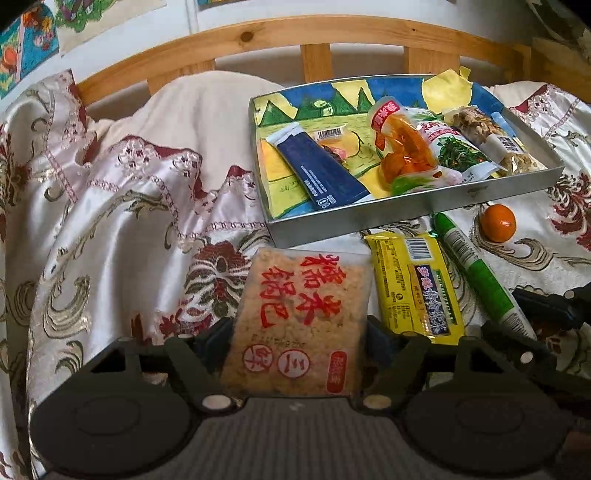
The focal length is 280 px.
Q1. What distance is the surface at (495, 168) from the camera at?
A1. 19.8 cm

Q2. In this image, is the surface at (309, 182) over 60 cm away from the camera?
A2. no

Q3. Estimate how far from the lens the surface at (177, 235) is.
A3. 23.5 cm

Q4. What is the true 3D distance from the surface at (409, 237) to the surface at (332, 268)?
A4. 7.0 cm

Q5. is the surface at (409, 237) more distant from the lens than the surface at (133, 72)
A5. no

